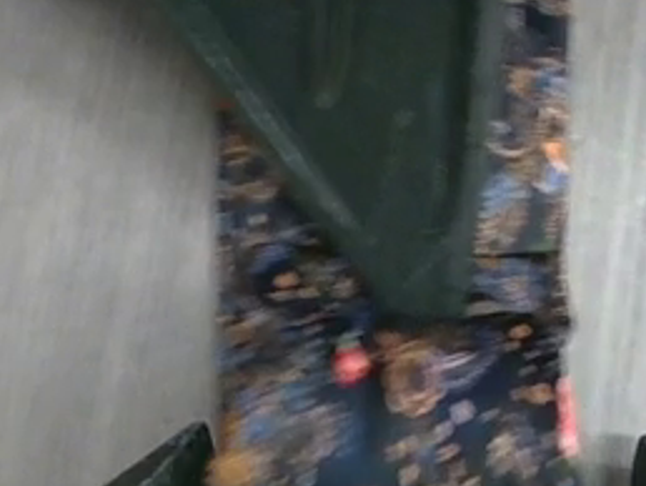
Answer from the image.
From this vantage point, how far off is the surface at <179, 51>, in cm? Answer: 17.2cm.
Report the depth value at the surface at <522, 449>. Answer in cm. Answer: 12.7cm.
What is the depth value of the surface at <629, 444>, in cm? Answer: 14.9cm.
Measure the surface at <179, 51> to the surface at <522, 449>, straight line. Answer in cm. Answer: 8.9cm.
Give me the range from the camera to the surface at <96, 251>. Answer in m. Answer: 0.165m.
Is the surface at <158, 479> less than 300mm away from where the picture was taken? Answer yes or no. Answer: Yes.
